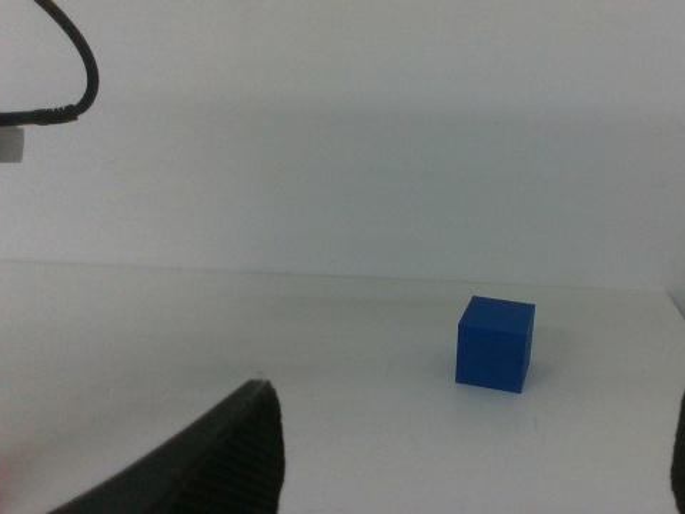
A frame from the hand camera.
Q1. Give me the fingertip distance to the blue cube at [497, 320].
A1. About 35.3 centimeters.

